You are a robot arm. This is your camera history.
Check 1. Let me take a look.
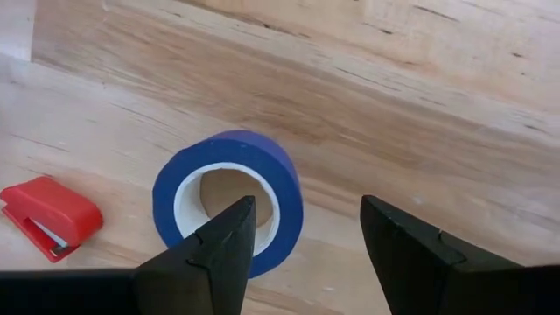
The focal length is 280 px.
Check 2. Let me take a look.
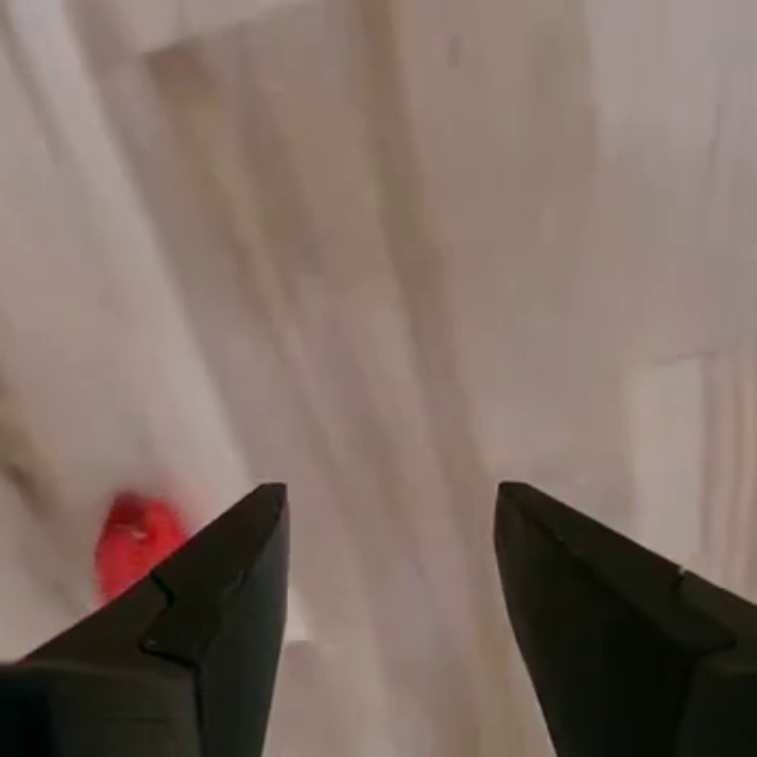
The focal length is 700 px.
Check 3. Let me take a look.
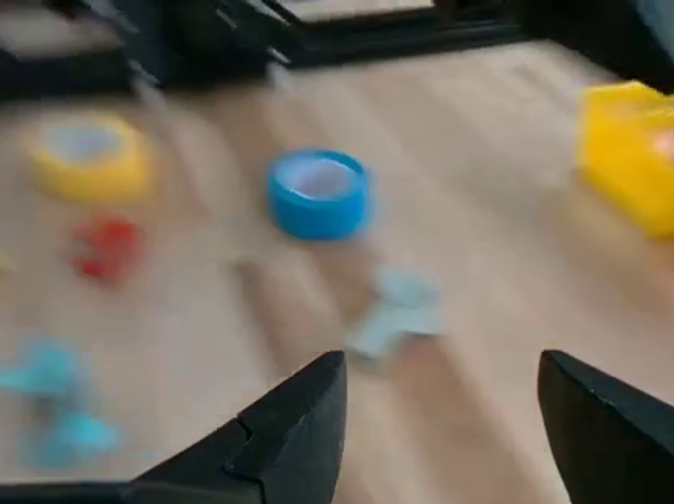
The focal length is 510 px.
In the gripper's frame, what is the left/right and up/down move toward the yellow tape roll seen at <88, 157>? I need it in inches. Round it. The move is 8 inches left and 1 inch up.
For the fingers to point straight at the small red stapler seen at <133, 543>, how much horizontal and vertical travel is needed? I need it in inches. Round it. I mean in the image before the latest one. About 2 inches left and 1 inch down.
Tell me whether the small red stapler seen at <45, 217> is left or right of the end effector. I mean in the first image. I'd say left.
